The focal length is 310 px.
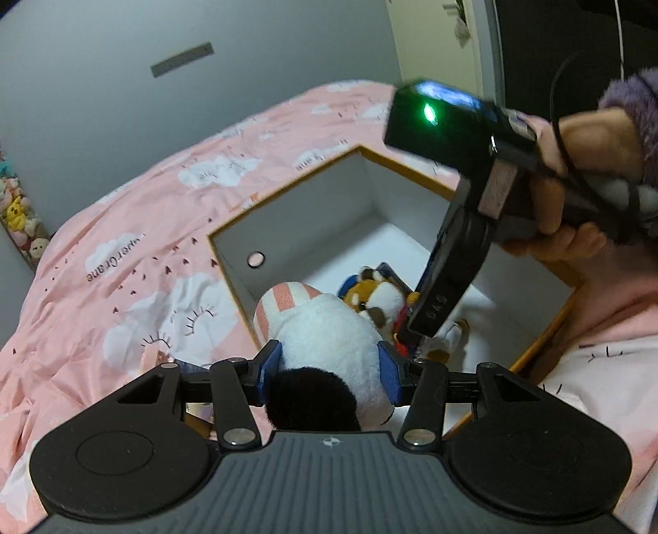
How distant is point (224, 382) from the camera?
8.8 cm

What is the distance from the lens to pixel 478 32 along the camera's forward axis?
134.3cm

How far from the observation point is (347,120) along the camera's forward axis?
892mm

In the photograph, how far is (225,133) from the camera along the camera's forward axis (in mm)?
1101

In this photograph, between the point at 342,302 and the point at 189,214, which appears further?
the point at 189,214

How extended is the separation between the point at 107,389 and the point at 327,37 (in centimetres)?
242.6

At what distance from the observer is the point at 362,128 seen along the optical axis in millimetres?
798

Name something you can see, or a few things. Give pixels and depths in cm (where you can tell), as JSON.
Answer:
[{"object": "open box", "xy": [288, 193], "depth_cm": 34.4}, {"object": "pink cloud-print quilt", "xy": [123, 246], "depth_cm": 58.2}, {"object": "fuzzy purple sleeve", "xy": [633, 102]}, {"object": "green light", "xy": [429, 111], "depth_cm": 12.2}, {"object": "white plush toy", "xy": [324, 328], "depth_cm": 15.2}]

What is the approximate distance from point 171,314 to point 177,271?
7.6cm

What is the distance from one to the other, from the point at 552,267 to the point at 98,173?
7.472 feet

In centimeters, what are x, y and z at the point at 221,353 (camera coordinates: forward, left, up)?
(35.1, 13.2, -9.6)

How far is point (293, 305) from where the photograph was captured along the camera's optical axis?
0.170 meters

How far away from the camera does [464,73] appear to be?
1685 millimetres

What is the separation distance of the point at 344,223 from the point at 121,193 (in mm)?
949

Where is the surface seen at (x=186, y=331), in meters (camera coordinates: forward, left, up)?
(0.394, 0.202, -0.080)

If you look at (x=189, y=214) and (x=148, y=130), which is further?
(x=148, y=130)

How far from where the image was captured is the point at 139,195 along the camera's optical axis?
2.218 ft

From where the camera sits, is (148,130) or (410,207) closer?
(410,207)
